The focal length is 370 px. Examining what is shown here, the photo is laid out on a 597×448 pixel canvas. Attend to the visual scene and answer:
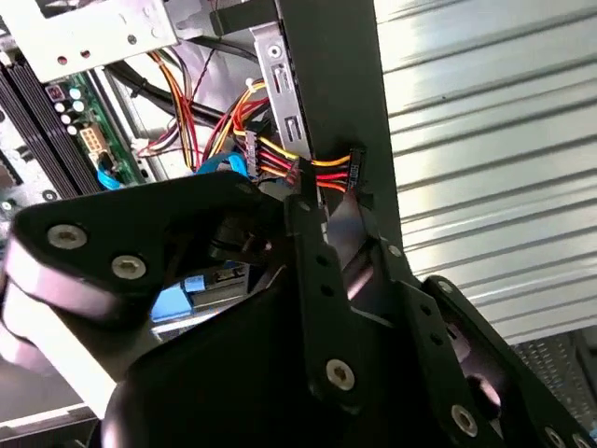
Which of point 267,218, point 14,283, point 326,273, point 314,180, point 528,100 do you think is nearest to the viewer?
point 14,283

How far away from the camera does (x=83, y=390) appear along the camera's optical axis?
6.7 centimetres

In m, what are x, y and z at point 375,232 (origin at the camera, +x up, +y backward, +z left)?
(-0.004, -0.131, -0.028)

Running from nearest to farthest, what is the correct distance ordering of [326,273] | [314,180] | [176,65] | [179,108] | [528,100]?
[326,273], [314,180], [179,108], [176,65], [528,100]

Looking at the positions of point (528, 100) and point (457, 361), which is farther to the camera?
point (528, 100)

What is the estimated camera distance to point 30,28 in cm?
14.3

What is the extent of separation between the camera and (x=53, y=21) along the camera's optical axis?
0.143 m

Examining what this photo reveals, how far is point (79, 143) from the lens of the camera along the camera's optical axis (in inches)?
12.29

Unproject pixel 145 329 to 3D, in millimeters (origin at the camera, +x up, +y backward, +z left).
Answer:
(-21, -72, 30)

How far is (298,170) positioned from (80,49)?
0.101m

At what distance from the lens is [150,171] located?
0.340m

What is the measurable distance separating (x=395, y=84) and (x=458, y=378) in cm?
30.4

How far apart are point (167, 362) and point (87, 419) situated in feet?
0.843

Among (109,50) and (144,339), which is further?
(109,50)

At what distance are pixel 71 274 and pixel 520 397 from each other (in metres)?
0.099

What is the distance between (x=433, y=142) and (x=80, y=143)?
1.061 ft

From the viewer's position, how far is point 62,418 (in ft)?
0.831

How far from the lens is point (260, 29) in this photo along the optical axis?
0.150m

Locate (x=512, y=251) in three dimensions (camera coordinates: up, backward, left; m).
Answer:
(-0.036, -0.442, -0.260)

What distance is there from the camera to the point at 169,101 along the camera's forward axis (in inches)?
10.37

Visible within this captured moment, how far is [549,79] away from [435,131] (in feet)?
0.369

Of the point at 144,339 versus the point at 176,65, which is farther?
the point at 176,65

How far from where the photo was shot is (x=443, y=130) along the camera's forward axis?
0.357 m
